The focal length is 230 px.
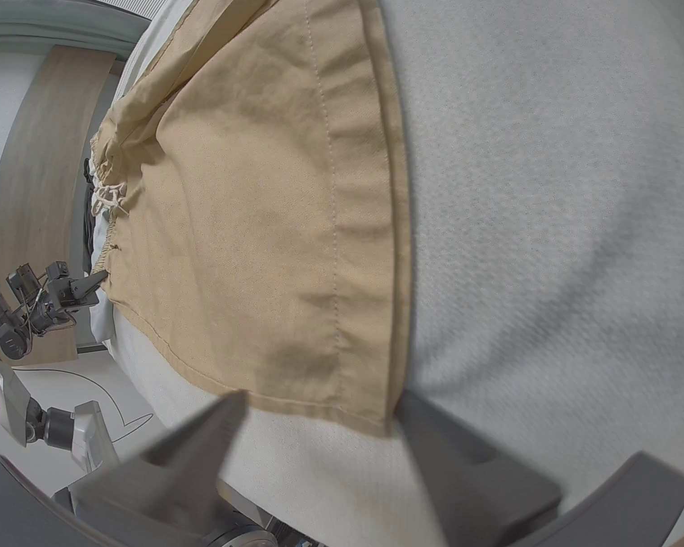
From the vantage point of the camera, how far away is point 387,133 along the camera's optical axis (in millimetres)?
63

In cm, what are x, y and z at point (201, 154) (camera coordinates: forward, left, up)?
(10.6, 7.6, 6.6)

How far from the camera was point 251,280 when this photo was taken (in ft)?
0.308

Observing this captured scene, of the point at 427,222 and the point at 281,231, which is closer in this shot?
the point at 427,222

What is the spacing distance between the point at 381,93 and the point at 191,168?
10.9cm

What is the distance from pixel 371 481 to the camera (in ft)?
0.239

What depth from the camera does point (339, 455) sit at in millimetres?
80

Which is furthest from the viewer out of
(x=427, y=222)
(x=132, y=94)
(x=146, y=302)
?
(x=146, y=302)

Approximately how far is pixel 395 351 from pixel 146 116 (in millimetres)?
257

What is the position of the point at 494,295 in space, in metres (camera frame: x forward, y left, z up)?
(0.053, -0.038, -0.005)

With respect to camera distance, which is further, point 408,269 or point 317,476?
point 317,476

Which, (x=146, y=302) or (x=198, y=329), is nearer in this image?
(x=198, y=329)

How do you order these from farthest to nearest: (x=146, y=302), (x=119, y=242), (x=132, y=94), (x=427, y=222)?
(x=119, y=242), (x=146, y=302), (x=132, y=94), (x=427, y=222)

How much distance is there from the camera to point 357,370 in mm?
75

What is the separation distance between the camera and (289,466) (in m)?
0.095

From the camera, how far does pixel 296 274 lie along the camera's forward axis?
84 millimetres

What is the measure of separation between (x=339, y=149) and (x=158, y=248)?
0.188 meters

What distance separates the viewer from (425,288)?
0.063 m

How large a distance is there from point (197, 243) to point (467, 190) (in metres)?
0.123

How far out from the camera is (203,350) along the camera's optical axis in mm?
125

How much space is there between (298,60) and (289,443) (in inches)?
6.56

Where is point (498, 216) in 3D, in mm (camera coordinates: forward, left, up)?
(52, -39, 14)

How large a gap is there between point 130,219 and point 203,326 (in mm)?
243
